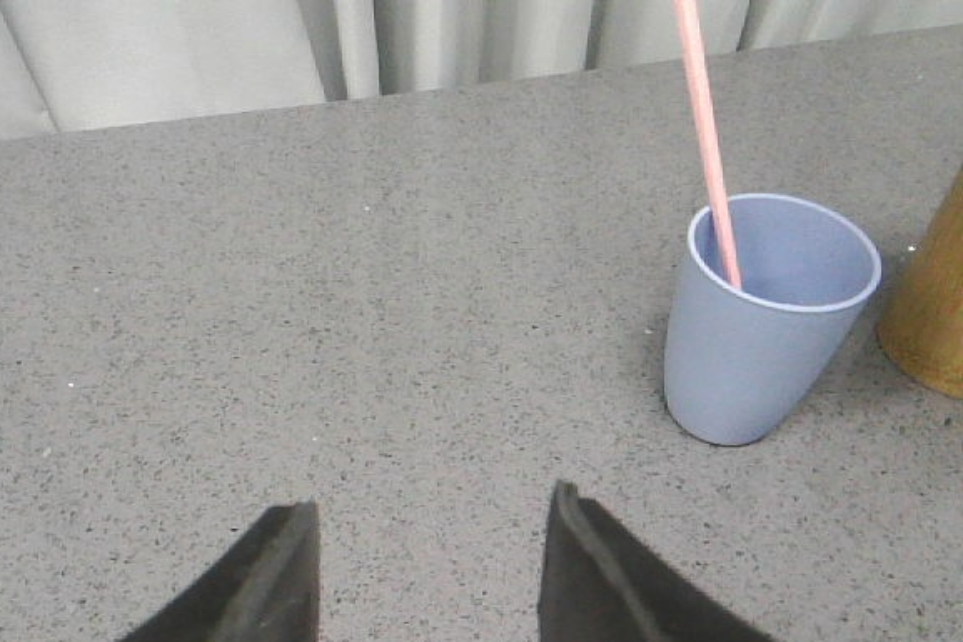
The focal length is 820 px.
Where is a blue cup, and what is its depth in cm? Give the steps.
Location: (750, 349)
Endpoints: (678, 421), (815, 204)
Apparent size = √((815 - 678)² + (421 - 204)²) = 257 px
Real size ≈ 11.7 cm
Distance = focal length · real size / apparent size = 820 · 11.7 / 257 = 37.3 cm
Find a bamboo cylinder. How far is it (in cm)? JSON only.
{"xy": [920, 326], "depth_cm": 42.2}
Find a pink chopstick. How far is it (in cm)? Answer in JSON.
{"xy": [698, 45], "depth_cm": 33.0}
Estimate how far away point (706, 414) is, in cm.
38.7
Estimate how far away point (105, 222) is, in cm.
52.8
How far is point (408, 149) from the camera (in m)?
0.59
